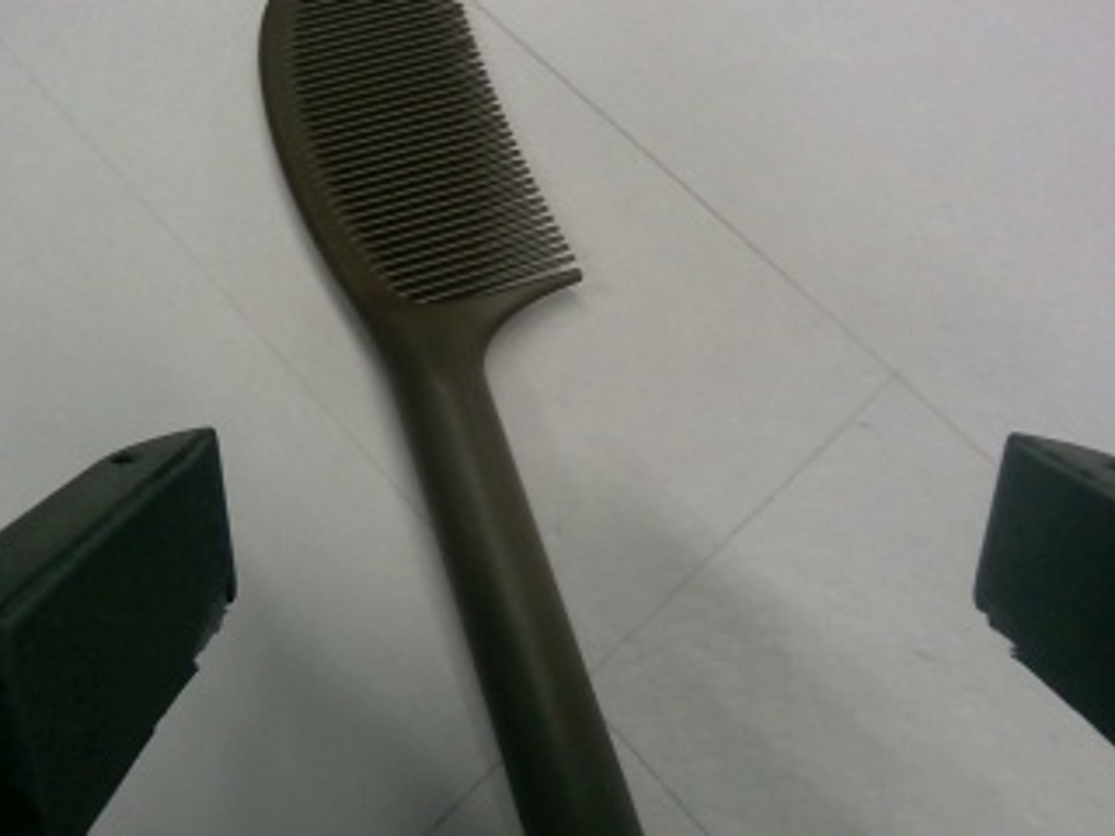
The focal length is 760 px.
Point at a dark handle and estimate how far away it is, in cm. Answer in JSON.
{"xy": [566, 778], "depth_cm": 13.8}
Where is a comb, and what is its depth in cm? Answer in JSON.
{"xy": [444, 249], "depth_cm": 16.6}
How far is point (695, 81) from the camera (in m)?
0.178
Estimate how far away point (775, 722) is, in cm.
14.4
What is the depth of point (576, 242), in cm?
16.9
